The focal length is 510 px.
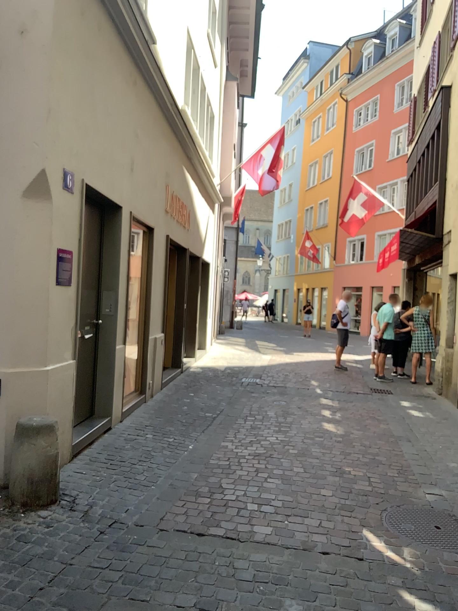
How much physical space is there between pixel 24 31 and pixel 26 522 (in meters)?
3.27

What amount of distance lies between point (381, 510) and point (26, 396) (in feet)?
8.74

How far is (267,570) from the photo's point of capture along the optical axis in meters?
2.73

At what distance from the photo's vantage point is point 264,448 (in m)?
4.94

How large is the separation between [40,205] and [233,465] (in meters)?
2.62

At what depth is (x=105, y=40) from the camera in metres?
4.61

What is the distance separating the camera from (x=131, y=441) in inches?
193

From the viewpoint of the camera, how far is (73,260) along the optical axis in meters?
4.13

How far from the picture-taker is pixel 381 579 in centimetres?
271

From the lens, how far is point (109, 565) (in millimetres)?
2697

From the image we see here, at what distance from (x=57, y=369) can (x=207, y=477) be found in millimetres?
1450

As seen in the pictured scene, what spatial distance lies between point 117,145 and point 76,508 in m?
3.31

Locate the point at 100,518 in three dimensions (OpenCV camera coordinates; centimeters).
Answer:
(-82, 136, 324)

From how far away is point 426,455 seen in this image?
5.00 metres

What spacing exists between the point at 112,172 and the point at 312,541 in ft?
12.0

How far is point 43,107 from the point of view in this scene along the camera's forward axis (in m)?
3.60

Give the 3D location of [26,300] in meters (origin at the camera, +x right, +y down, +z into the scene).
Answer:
(-1.46, -0.02, 3.66)

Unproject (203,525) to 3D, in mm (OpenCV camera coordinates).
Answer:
(-171, 1391, 3217)
